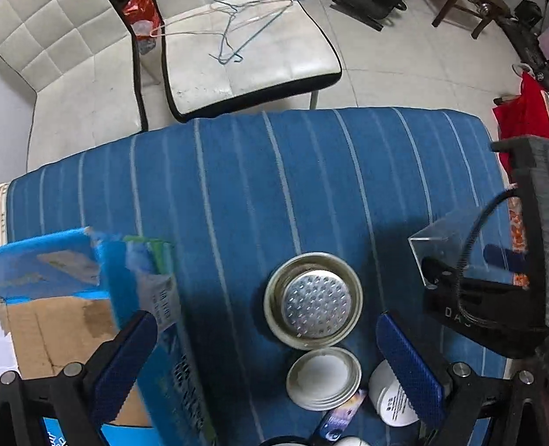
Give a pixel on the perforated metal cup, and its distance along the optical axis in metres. (314, 300), 0.205 m
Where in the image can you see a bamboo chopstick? This image doesn't seem to have a bamboo chopstick in it.
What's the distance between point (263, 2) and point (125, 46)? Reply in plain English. Measured in 3D, the distance from point (263, 2) to point (125, 46) is 0.396 m.
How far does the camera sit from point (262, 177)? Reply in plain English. Looking through the camera, point (262, 177) is about 0.244 m away.
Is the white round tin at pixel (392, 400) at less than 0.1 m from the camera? No
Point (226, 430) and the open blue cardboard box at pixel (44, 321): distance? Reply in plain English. As the crow flies, point (226, 430) to the open blue cardboard box at pixel (44, 321) is 0.242 m.
